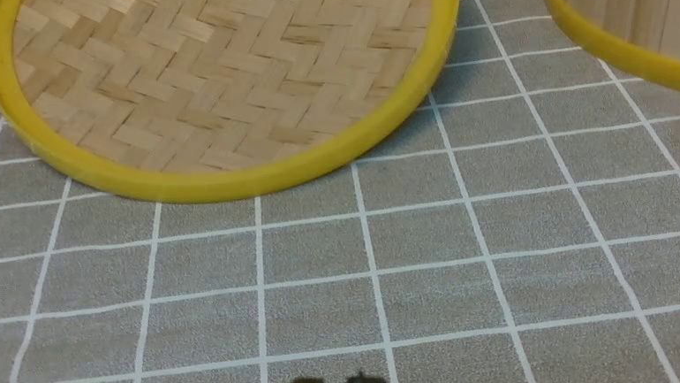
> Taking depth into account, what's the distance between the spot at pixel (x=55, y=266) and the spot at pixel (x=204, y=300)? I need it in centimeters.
Approximately 7.3 centimeters.
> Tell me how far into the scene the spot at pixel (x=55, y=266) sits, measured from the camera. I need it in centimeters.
Approximately 34.4 centimeters.
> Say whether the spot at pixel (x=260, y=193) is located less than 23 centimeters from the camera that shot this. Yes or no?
No.
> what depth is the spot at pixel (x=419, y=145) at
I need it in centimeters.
Approximately 39.4 centimeters.
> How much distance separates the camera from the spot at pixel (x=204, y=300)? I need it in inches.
Approximately 12.6 inches.
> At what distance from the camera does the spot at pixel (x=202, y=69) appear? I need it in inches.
Approximately 16.2 inches.
